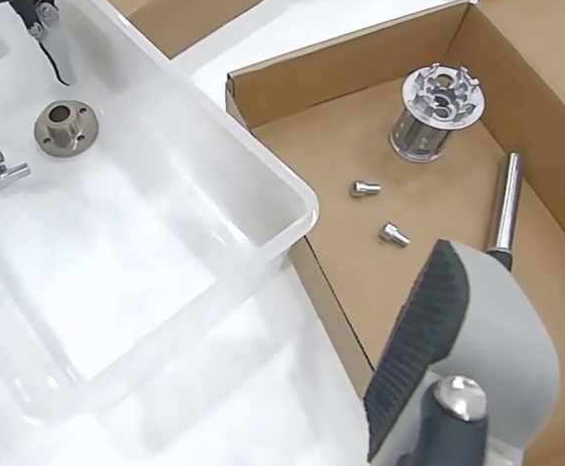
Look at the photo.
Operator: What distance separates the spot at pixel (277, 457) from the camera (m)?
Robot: 0.314 m.
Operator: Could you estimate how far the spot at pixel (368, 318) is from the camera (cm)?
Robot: 35.0 cm.
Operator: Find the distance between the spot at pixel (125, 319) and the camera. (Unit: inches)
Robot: 13.4 in.
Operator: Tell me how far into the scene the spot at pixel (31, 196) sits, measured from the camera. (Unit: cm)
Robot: 37.1 cm.
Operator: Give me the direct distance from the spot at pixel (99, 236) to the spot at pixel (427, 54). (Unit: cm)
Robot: 31.2 cm.
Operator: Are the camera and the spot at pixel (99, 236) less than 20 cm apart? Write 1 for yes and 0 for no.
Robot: 0
